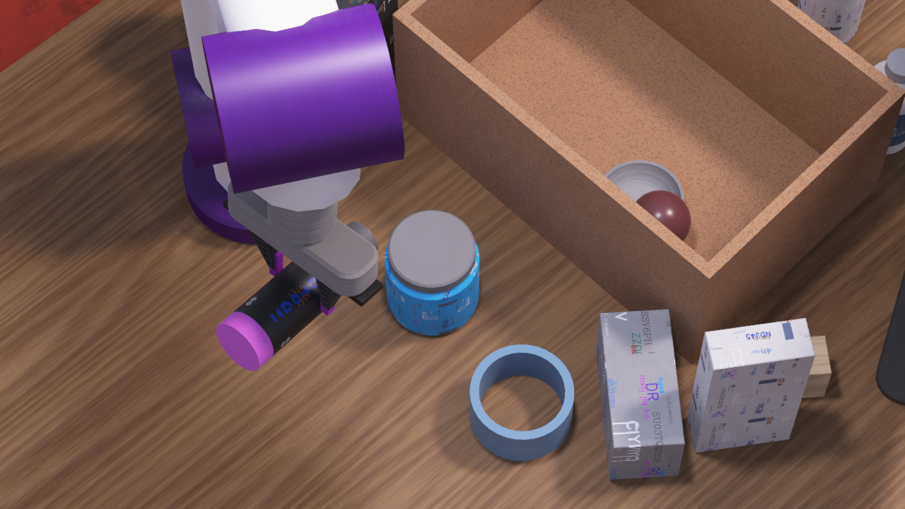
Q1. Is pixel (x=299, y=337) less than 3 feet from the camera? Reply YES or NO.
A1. NO

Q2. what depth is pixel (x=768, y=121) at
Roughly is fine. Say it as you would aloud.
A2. seven feet

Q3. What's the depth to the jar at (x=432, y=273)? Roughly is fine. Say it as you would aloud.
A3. seven feet

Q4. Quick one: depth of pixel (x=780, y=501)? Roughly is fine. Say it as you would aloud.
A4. seven feet

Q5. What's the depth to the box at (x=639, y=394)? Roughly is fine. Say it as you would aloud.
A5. seven feet

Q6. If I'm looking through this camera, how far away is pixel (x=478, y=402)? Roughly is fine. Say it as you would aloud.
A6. seven feet

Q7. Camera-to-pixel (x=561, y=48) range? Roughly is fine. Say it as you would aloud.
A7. seven feet

